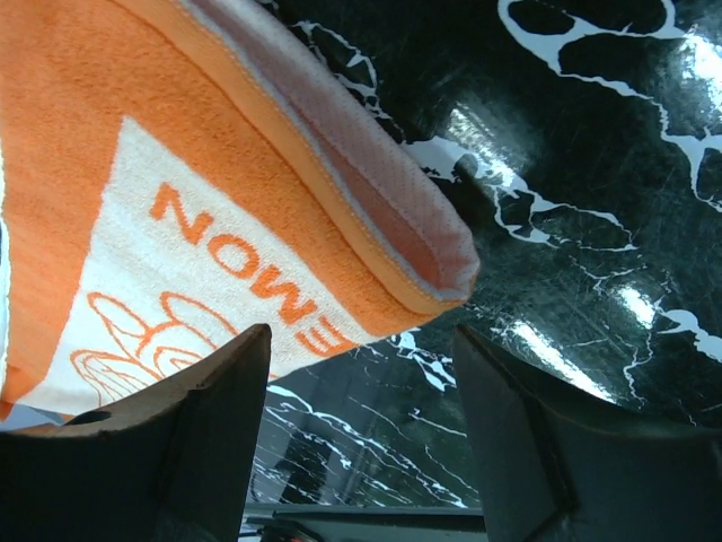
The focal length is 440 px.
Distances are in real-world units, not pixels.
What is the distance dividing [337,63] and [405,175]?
0.122ft

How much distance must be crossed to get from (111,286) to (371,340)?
17.1cm

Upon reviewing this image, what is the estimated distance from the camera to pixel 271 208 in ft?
0.508

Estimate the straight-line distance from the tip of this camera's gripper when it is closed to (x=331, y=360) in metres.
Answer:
0.105

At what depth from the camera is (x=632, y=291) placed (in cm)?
14.2

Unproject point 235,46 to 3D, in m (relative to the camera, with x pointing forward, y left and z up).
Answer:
(0.117, 0.035, 0.061)

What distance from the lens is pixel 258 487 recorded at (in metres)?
0.560

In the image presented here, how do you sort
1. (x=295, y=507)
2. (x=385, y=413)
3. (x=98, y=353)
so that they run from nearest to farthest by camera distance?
(x=385, y=413) < (x=98, y=353) < (x=295, y=507)

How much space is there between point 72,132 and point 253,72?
95 mm

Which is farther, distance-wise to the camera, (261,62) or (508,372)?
(261,62)

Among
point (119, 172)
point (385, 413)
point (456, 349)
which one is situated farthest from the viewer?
point (385, 413)

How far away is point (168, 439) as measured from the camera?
0.071 meters

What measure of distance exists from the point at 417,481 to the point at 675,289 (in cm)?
26.0

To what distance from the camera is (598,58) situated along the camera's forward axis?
100 mm

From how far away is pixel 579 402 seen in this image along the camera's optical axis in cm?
8.1

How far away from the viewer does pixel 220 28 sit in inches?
4.59

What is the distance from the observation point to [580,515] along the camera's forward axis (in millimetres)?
65

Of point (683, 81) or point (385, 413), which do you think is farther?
point (385, 413)

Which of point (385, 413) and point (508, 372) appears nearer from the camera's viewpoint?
point (508, 372)

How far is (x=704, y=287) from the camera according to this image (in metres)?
0.131

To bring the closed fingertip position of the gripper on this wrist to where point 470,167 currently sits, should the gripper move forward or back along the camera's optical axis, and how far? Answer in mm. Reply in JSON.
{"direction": "back", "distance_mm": 18}

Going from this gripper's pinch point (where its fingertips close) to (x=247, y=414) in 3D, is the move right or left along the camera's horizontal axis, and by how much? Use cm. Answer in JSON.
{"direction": "left", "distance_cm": 3.0}

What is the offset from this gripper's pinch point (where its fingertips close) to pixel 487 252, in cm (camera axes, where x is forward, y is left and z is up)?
(0.3, -4.4, 2.7)

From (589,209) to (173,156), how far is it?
0.139 metres

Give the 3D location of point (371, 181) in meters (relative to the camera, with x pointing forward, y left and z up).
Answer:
(0.139, -0.002, 0.030)

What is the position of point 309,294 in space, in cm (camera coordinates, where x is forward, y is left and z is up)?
(18.7, 2.4, -0.8)

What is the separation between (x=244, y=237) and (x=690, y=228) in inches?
5.95
